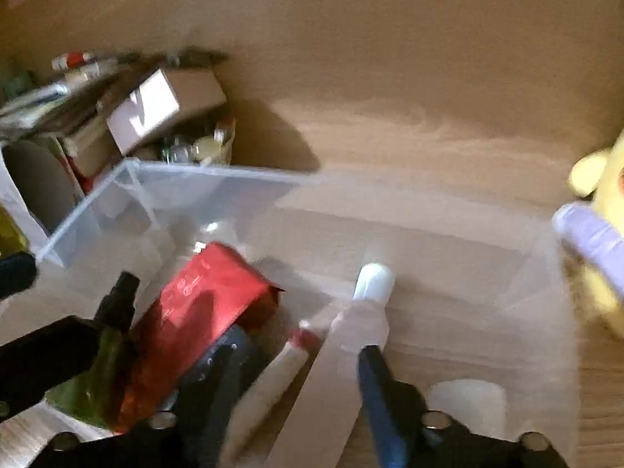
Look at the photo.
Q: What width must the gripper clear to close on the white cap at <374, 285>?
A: about 0.8 inches
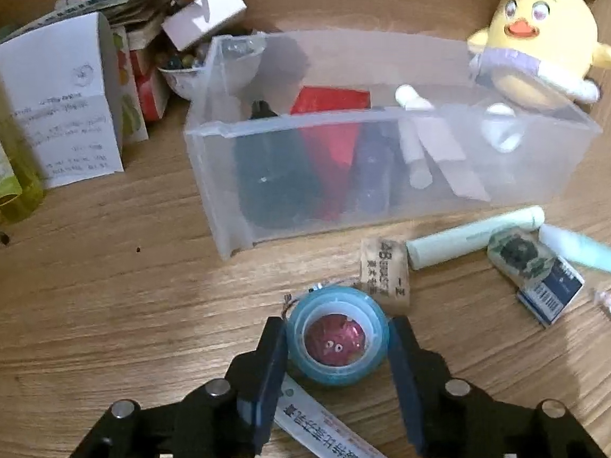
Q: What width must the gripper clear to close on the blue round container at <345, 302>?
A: about 1.5 inches
